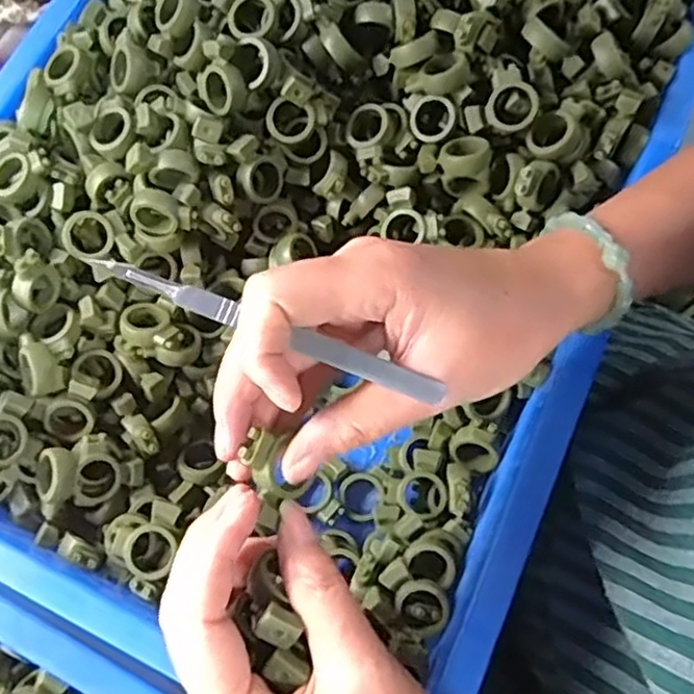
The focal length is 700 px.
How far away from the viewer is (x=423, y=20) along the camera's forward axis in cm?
39.5

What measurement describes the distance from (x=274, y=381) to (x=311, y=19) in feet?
0.751

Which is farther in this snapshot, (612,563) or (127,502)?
(127,502)

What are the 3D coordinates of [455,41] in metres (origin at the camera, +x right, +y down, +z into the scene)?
(0.057, -0.166, 0.382)

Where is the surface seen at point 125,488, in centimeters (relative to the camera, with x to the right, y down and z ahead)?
(-12.0, 7.6, 37.3)

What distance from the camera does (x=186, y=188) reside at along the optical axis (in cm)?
37.6

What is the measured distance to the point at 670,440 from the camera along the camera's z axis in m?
0.369

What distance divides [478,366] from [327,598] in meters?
0.100

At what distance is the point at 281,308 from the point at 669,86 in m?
0.294

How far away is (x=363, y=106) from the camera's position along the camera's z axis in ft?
1.307

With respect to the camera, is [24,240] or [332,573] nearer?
[332,573]

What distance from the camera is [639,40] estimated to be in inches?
16.19

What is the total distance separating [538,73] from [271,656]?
32.3cm

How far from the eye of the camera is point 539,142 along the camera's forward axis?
0.389 metres

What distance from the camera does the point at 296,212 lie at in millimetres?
405

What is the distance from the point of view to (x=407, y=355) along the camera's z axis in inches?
10.15

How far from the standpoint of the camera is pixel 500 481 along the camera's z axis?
0.379 m

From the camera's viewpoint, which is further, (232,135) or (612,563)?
(232,135)

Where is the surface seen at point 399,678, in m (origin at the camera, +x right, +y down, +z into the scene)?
(0.017, 0.115, 0.247)

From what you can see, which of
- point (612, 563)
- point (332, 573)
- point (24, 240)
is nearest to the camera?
point (332, 573)

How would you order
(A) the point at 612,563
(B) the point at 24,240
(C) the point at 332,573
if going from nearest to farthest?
1. (C) the point at 332,573
2. (A) the point at 612,563
3. (B) the point at 24,240

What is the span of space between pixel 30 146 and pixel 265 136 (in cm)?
12.8

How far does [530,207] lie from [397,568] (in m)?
0.202
